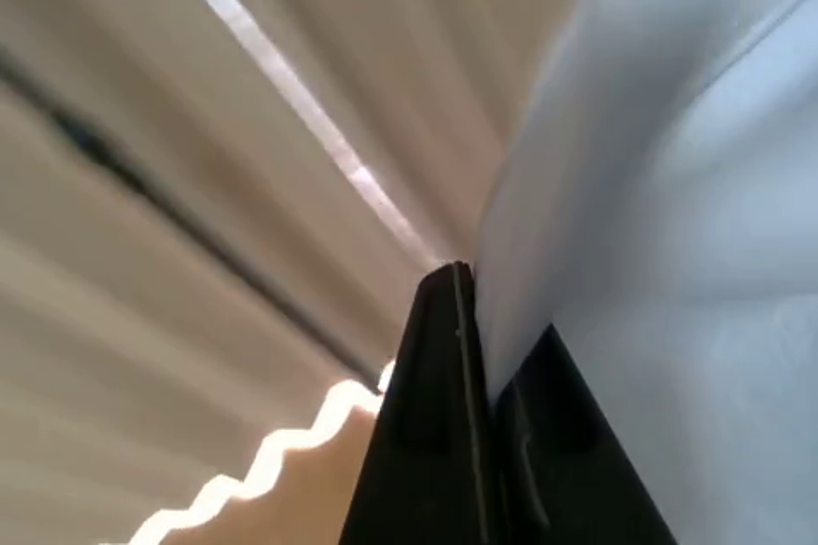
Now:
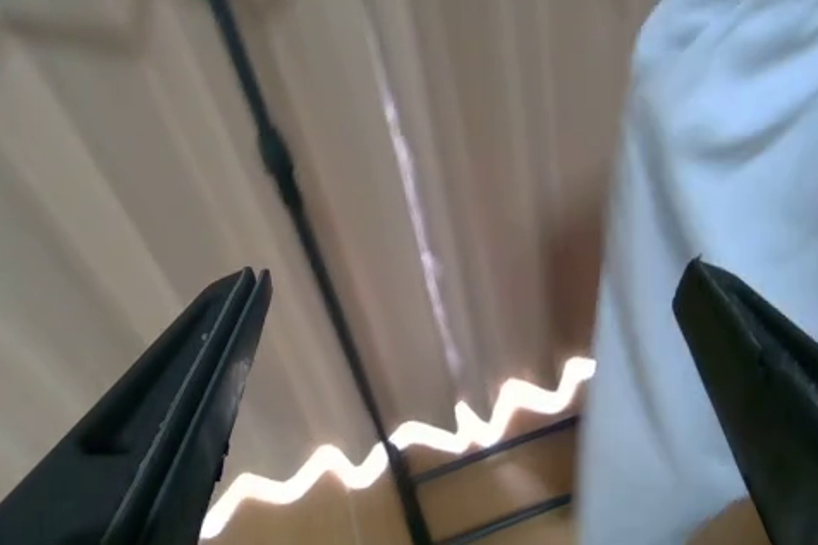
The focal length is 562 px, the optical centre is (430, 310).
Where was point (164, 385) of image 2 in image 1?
on the gripper
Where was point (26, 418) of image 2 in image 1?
[55, 430]
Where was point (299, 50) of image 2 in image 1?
out of view
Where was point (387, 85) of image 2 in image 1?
out of view
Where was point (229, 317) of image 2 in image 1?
on the gripper
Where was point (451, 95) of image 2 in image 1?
out of view
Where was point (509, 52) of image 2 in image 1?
out of view
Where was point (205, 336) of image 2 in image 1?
on the gripper
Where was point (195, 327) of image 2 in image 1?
on the gripper
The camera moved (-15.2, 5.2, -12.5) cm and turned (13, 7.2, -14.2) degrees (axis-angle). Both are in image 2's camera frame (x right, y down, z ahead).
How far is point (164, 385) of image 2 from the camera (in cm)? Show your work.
In image 1: it moves with the camera, so can't triangulate
Depth ≈ 14.4 cm
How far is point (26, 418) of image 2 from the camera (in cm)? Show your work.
In image 1: (55, 430)
Lens distortion: small
With the camera's turn undone = (55, 430) rotated by (-13, -7.2, 14.2) degrees = (-125, 466)
Shift in x = -125 - 26 = -151 px
Pixels from centre = -125 - 430 = -555 px
Depth = (focal length × move right - pixels from centre × move ahead) / shift = (562 × (-15.2) - (-555) × (-12.5)) / (-151) = (-8542.4 - 6937.5) / (-151) = -15479.9 / (-151) = 102.5 cm
